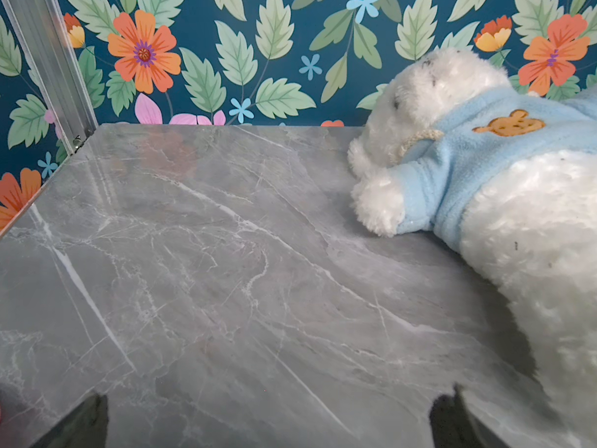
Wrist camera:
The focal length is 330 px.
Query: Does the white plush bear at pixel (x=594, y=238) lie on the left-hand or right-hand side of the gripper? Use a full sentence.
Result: To bring the tool in line with the white plush bear at pixel (x=594, y=238), nudge it right.
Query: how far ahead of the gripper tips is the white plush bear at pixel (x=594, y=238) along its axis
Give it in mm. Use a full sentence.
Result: The forward offset of the white plush bear at pixel (x=594, y=238) from the gripper's fingertips along the approach axis is 91 mm.
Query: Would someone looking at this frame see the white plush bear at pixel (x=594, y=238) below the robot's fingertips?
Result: No.
